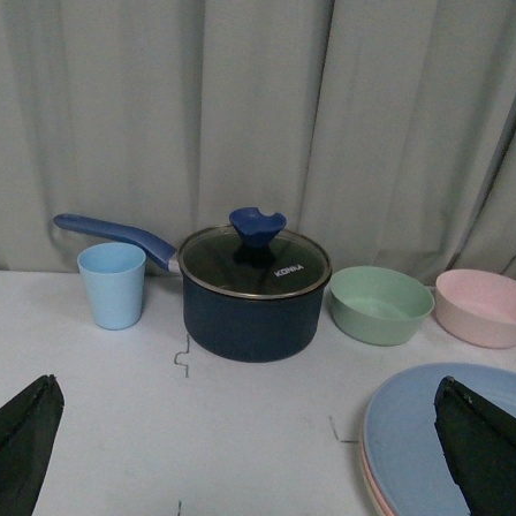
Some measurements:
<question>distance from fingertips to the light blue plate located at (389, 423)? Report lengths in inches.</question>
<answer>about 14.3 in</answer>
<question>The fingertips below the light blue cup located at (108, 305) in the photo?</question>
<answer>yes</answer>
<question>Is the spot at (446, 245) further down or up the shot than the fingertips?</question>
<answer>up</answer>
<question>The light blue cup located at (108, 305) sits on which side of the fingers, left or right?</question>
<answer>left</answer>
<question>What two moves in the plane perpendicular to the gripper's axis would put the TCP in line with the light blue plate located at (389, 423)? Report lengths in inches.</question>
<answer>6.5 in to the right, then 9.6 in down</answer>
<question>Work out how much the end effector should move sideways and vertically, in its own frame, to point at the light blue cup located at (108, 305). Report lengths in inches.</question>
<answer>4.2 in to the left, then 8.5 in down</answer>
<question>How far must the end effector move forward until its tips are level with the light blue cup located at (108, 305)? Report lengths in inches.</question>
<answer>about 14.4 in</answer>
